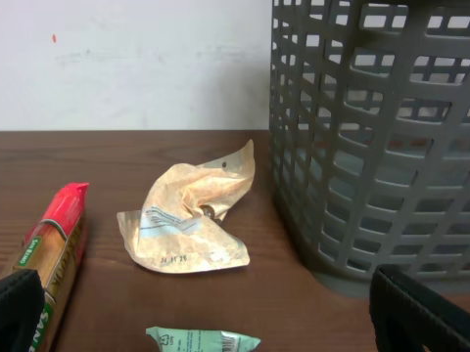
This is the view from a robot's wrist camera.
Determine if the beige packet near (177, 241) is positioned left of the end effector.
yep
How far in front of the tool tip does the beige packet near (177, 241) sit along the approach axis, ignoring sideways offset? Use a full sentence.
Along the gripper's pointing direction, the beige packet near (177, 241) lies ahead of the fingertips by 17.3 cm.
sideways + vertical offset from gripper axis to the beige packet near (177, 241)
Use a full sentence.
To line the gripper up with the beige packet near (177, 241) in its own frame, it should move 1.3 cm to the left and 11.5 cm down.
